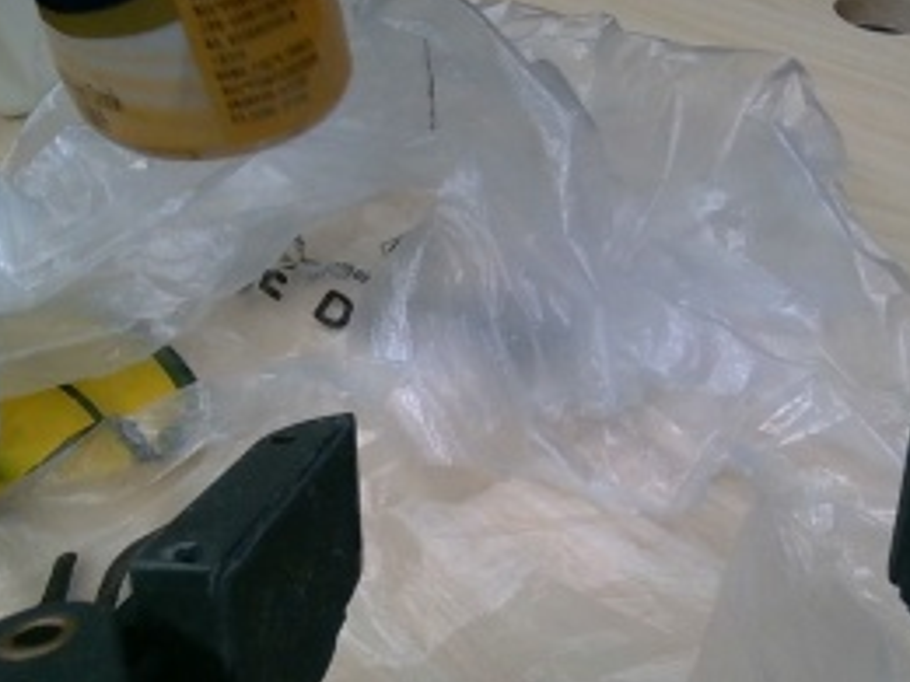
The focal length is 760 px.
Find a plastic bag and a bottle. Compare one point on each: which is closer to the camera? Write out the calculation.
Plastic bag: pixel (628, 347), depth: about 20.5 cm
Bottle: pixel (204, 64), depth: about 12.9 cm
Depths: 12.9 < 20.5
Answer: bottle
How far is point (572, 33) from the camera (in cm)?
27.6
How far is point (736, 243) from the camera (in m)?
0.243
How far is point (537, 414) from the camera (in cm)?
20.5
